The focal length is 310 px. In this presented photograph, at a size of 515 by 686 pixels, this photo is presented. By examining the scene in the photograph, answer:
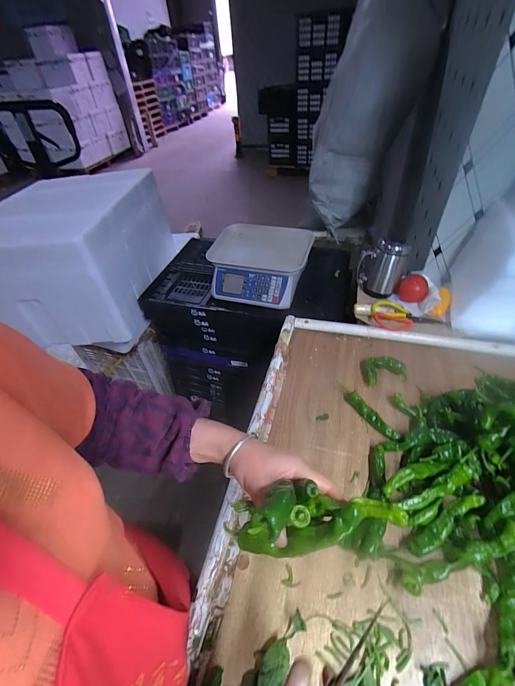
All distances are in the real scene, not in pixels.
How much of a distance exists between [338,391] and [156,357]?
0.800 meters

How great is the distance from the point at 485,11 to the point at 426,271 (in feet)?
1.787

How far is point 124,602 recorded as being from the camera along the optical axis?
20.9cm

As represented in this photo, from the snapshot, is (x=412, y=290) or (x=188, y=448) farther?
(x=412, y=290)

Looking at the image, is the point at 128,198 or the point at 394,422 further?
the point at 128,198

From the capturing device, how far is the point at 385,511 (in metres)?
0.289

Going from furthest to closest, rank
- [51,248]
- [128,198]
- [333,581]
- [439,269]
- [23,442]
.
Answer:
[128,198], [439,269], [51,248], [333,581], [23,442]

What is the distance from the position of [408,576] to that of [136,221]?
1058mm

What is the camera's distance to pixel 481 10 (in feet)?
2.220

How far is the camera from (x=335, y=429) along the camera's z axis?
0.583 metres

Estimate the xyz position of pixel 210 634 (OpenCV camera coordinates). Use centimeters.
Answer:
(-6.0, 36.7, 39.1)

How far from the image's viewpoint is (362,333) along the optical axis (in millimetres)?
740

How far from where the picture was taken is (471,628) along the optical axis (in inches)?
15.09

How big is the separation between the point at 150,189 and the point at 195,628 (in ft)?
3.930

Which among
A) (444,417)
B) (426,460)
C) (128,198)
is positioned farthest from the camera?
(128,198)

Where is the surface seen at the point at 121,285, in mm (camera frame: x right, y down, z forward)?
(-383, -161, 873)

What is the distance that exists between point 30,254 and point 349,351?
2.636ft

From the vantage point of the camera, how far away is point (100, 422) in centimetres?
36.1

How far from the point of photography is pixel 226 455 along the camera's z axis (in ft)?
1.173

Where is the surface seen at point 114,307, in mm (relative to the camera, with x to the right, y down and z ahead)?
(-390, -98, 848)

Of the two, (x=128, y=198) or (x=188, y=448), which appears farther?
(x=128, y=198)

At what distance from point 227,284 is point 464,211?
62.1 centimetres

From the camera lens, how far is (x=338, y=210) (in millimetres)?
1358
